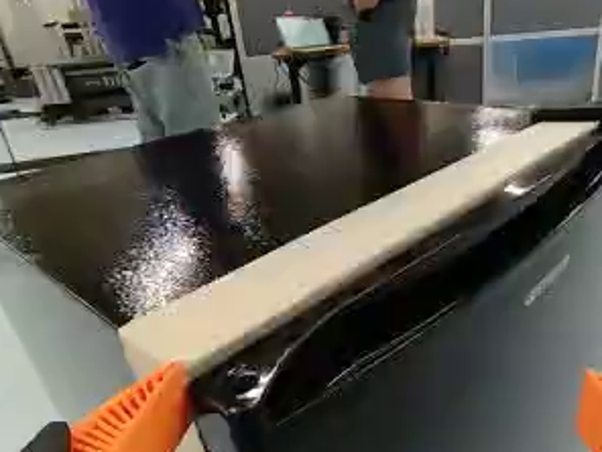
additional distance pixel (273, 31) beyond pixel (401, 192) (metres):
2.93
additional distance pixel (70, 74) beyond pixel (306, 27) (metres):
2.59
additional distance pixel (257, 45) beyond pixel (460, 206) (metres):
3.00
